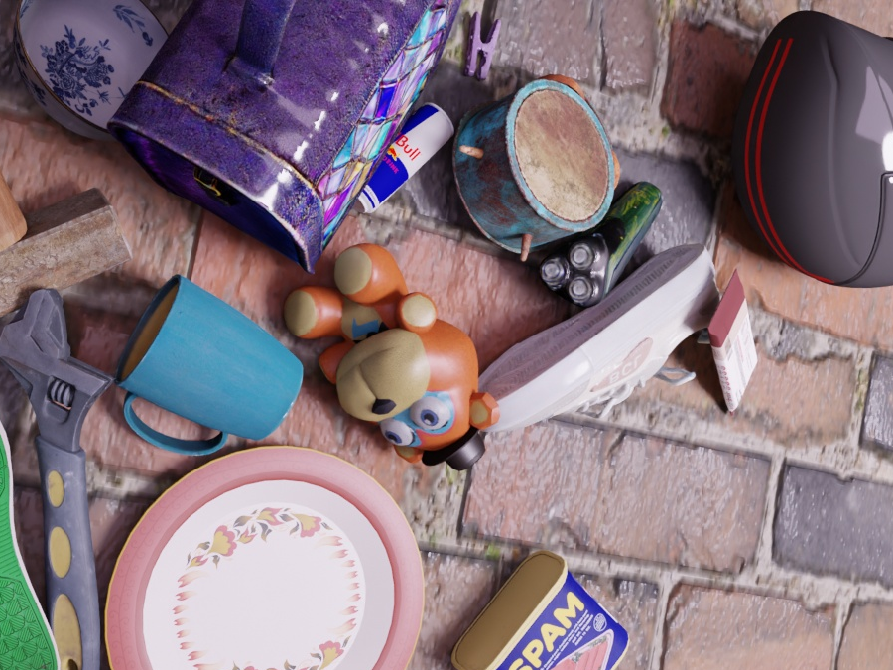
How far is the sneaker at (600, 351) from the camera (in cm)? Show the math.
Opposite edges: (487, 431), (715, 285)
True size across the line of sight ≈ 21.2 cm
Apparent size = √((715 − 487)² + (431 − 285)²) = 271 px
Focal length ≈ 910 px
Depth = focal length × true size / apparent size = 910 × 21.2 / 271 = 71.2 cm
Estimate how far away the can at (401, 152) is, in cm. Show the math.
Opposite edges: (446, 113), (358, 201)
True size across the line of sight ≈ 9.2 cm
Apparent size = √((446 − 358)² + (201 − 113)²) = 124 px
Depth = focal length × true size / apparent size = 910 × 9.2 / 124 = 67.5 cm
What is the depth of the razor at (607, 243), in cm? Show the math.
Opposite edges: (548, 287), (661, 190)
True size across the line of sight ≈ 11.8 cm
Apparent size = √((661 − 548)² + (287 − 190)²) = 149 px
Depth = focal length × true size / apparent size = 910 × 11.8 / 149 = 72.1 cm
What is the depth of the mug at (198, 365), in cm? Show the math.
Opposite edges: (130, 336), (275, 430)
True size across the line of sight ≈ 11.6 cm
Apparent size = √((275 − 130)² + (430 − 336)²) = 173 px
Depth = focal length × true size / apparent size = 910 × 11.6 / 173 = 61.0 cm
